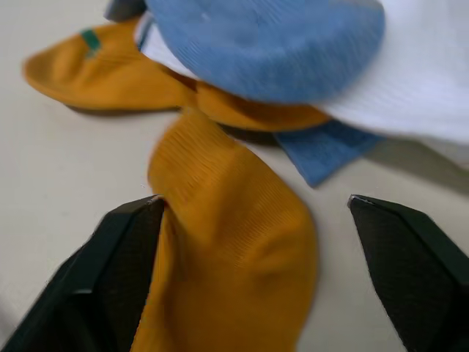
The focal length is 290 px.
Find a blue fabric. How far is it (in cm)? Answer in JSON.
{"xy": [283, 51], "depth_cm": 9.8}
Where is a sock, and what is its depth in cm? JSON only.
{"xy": [231, 290], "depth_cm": 9.8}
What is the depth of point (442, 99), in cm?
10.5
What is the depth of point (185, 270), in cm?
9.9
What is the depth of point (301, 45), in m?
0.099
